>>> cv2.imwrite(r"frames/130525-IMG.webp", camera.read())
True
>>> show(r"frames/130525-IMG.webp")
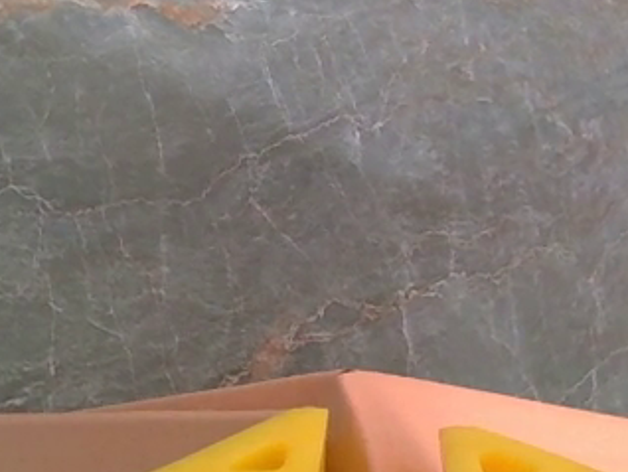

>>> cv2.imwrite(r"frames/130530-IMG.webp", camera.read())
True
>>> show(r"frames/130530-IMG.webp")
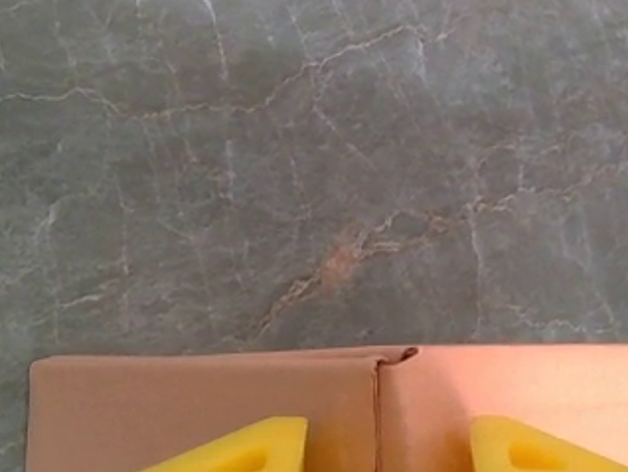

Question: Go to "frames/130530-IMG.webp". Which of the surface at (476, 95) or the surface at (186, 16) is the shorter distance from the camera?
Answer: the surface at (186, 16)

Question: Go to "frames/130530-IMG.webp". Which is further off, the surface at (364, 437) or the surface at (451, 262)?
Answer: the surface at (451, 262)

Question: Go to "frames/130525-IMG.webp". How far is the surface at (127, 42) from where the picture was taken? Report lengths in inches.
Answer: 8.0 in

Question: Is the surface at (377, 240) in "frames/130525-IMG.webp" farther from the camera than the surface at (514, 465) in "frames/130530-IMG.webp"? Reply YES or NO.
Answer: YES

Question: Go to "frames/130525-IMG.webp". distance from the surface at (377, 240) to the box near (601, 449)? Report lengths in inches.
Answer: 5.3 in

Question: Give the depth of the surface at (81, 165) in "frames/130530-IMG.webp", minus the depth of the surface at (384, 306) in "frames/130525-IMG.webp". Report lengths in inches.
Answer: -3.3 in

